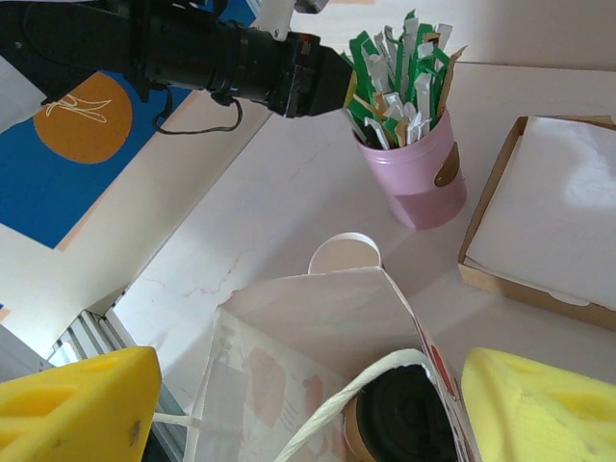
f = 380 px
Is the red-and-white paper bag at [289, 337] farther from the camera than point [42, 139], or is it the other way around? point [42, 139]
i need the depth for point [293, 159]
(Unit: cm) 70.8 cm
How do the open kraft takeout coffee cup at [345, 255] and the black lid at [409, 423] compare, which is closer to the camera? the black lid
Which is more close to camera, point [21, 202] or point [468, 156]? point [468, 156]
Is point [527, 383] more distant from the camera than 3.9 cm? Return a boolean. true
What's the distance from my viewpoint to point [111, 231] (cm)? 75.0 cm
